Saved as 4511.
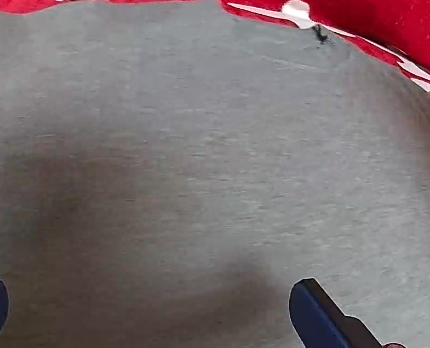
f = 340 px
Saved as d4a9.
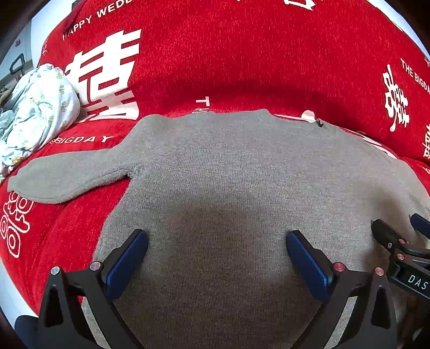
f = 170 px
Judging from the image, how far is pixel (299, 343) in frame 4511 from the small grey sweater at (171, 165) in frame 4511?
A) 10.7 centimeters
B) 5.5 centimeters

A)

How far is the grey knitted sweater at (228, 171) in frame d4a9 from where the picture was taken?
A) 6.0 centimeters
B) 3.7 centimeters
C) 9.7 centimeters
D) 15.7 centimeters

D)

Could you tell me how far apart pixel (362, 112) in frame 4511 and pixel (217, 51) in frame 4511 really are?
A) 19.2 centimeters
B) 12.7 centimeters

B)

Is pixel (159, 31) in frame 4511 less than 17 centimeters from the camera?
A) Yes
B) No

B)

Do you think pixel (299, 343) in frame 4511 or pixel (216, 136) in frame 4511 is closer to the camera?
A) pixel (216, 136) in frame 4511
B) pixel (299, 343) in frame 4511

B)

